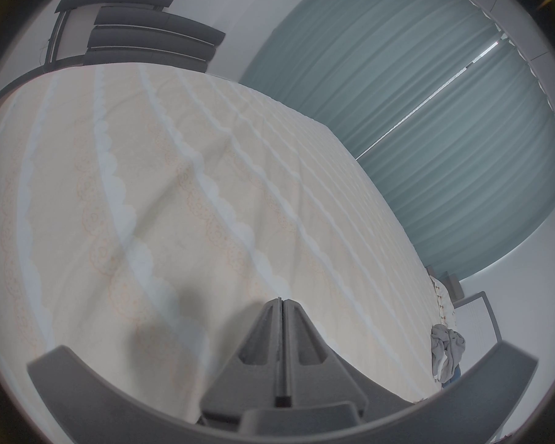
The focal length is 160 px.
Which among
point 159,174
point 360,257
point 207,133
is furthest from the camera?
point 360,257

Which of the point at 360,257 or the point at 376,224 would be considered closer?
the point at 360,257

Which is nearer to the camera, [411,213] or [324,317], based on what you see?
[324,317]

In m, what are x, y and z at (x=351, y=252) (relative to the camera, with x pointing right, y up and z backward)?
(0.122, -0.050, -0.246)

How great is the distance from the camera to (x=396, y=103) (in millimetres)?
896

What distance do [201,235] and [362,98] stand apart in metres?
1.59

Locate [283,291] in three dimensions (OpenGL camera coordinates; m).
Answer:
(0.005, -0.061, -0.133)

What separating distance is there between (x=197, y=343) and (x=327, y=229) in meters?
0.21

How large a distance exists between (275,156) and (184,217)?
0.19 metres

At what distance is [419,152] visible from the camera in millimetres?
951

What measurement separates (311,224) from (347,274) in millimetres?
89

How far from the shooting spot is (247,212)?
0.504 ft

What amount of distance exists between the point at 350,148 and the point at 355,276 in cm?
138.2

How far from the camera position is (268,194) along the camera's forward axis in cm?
18.9

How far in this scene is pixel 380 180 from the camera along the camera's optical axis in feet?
4.00

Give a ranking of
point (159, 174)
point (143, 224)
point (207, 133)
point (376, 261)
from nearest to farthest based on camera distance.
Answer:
point (143, 224) < point (159, 174) < point (207, 133) < point (376, 261)

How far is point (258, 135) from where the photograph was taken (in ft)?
0.85

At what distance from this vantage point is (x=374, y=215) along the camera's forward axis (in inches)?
18.77

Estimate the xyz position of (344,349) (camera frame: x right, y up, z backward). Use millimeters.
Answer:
(71, -138, -135)

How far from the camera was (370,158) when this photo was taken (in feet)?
3.93

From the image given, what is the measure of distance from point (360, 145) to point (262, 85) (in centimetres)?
126.7

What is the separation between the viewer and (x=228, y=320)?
9.5 centimetres

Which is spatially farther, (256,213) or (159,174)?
(256,213)
